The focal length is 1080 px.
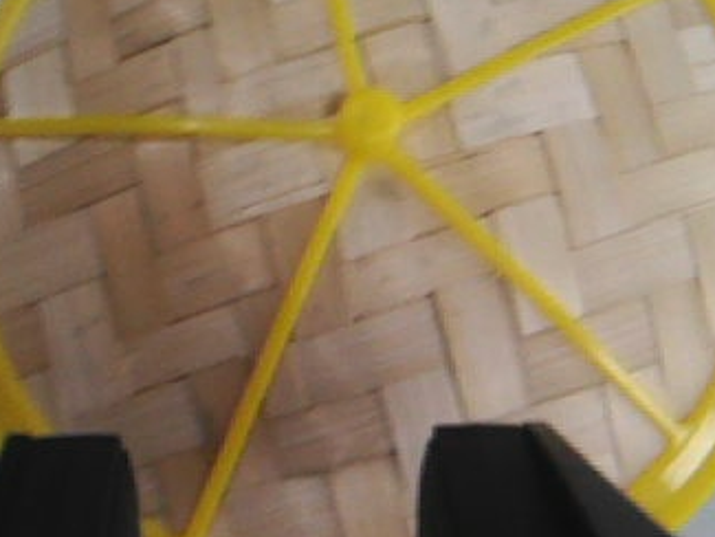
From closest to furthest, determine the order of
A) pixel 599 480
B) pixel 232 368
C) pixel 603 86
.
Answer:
pixel 599 480, pixel 232 368, pixel 603 86

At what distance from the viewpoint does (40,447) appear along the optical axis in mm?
106

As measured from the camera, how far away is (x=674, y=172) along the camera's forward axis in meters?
0.265

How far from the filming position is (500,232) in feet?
0.813

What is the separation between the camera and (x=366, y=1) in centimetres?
25.8

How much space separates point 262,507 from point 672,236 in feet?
0.372

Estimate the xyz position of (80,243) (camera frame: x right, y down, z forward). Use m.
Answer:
(-0.065, -0.006, 0.248)

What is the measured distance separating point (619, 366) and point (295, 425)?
0.074 m

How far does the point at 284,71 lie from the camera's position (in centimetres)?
25.2

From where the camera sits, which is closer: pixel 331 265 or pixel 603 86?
pixel 331 265

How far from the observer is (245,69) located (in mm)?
253

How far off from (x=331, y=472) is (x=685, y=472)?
81mm

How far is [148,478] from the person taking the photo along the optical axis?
24.0cm

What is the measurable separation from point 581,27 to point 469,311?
77mm

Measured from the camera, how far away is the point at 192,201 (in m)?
0.246

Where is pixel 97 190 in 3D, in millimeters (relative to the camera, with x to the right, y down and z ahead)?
(-61, -18, 250)

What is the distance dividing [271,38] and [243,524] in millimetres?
112

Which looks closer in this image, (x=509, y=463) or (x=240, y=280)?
(x=509, y=463)

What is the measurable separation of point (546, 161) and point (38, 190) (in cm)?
12.0

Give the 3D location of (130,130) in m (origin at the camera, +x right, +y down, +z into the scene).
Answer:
(-0.054, -0.032, 0.251)

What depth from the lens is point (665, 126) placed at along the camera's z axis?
0.267 meters

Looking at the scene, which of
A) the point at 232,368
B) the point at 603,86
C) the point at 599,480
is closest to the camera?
the point at 599,480
